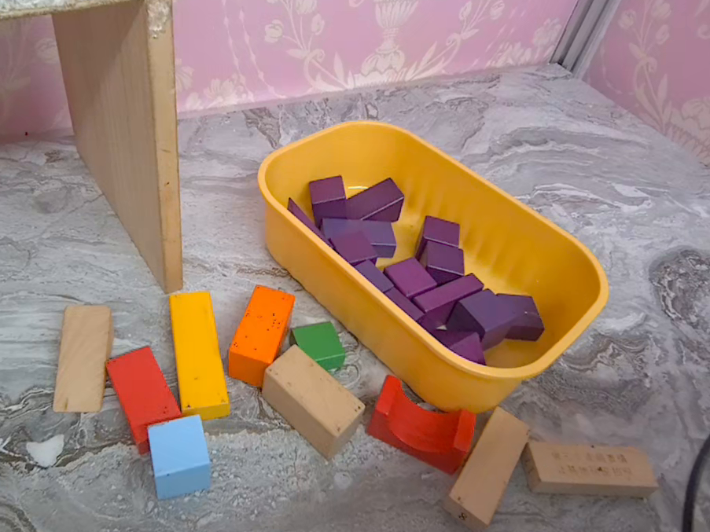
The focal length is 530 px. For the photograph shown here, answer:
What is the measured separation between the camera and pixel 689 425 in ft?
1.335

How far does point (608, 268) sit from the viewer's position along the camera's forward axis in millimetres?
512

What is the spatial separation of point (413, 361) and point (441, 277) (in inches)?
3.68

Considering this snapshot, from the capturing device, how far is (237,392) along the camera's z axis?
34.2 centimetres

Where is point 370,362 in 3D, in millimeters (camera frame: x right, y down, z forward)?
(8, 65, 384)

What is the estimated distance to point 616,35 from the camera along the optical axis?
809mm

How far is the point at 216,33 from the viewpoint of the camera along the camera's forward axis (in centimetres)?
55.0

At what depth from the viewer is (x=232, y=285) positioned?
406mm

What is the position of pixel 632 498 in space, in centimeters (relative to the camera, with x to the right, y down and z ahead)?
(16.9, 13.6, 35.7)

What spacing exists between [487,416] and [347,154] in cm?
24.0

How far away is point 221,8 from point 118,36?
0.893 ft

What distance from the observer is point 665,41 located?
75.9 centimetres

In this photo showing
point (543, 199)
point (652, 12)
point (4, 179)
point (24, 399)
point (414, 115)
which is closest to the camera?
point (24, 399)

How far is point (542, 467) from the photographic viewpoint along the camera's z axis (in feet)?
1.115

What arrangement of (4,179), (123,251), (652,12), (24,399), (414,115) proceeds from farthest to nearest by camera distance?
(652,12) > (414,115) > (4,179) > (123,251) > (24,399)

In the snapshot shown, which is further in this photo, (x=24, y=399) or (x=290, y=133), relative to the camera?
(x=290, y=133)

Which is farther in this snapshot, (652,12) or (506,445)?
(652,12)

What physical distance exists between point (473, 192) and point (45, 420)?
35.3cm

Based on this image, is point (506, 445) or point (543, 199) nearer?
point (506, 445)

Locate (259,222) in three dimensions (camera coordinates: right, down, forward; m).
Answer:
(-0.087, -0.036, 0.461)

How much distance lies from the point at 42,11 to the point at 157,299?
208 mm

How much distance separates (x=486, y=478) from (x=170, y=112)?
0.272 meters

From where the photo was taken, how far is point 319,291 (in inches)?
15.56
